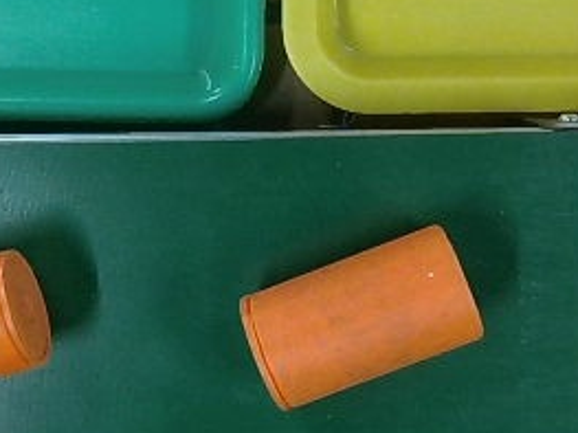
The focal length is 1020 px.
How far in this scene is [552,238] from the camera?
40.2cm

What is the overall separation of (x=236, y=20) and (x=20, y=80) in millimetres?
99

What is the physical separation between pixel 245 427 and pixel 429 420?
0.245 feet

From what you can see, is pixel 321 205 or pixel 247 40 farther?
pixel 247 40

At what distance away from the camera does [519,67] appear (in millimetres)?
442

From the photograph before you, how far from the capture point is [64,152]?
39.3 cm

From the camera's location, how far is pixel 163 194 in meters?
0.396

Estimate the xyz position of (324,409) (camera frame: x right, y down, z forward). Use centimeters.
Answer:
(1.4, 7.8, 41.2)

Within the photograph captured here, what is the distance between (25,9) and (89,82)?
4.3 cm

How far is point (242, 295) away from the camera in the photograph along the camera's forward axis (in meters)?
0.403

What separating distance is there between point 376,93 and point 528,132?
68 mm

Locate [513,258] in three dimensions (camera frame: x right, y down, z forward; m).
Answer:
(0.088, 0.016, 0.403)

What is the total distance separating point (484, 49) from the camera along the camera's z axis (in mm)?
455

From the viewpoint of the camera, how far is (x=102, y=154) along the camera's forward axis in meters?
0.393

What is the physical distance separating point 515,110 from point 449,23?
2.00 inches

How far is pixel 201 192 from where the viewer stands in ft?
1.299

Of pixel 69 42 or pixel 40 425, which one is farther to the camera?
pixel 69 42

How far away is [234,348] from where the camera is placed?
1.335ft

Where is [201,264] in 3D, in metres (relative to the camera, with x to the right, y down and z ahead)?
(-0.035, 0.019, 0.401)

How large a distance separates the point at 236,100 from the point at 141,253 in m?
0.081
